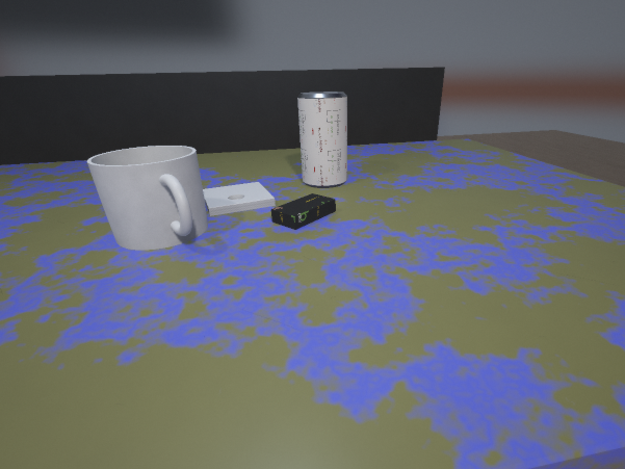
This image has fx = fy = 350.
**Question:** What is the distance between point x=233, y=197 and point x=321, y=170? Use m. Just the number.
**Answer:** 0.12

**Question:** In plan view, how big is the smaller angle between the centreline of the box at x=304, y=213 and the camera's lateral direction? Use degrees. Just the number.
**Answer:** 48

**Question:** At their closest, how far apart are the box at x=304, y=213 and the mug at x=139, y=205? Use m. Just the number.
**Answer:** 0.07

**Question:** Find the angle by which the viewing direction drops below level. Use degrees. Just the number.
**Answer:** 24

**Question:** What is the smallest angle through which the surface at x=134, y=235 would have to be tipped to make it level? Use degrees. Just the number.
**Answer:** 88

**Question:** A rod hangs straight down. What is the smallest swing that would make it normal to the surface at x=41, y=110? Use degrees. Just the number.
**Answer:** 90

